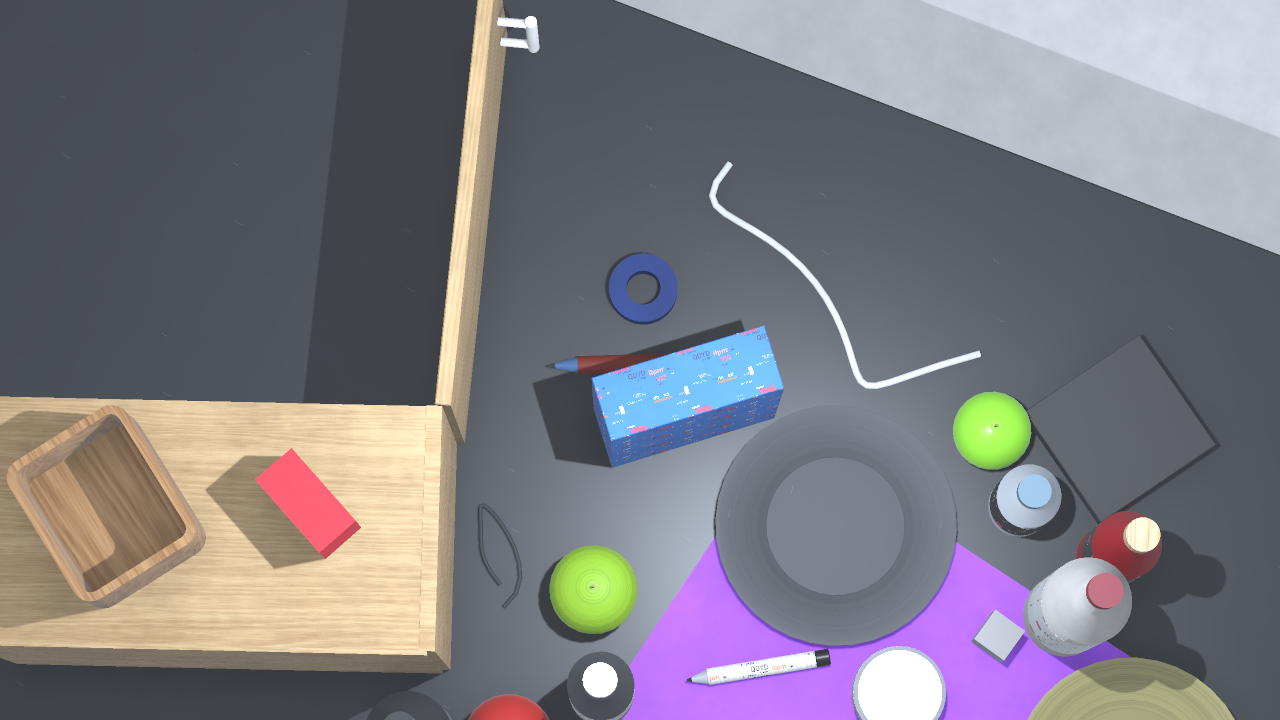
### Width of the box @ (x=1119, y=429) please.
I'd estimate 0.13 m.

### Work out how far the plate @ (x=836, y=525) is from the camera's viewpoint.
The plate @ (x=836, y=525) sits about 3.42 m away.

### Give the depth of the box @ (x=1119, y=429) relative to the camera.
It's roughly 3.42 m from the lens.

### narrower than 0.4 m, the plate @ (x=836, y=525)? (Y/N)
Y

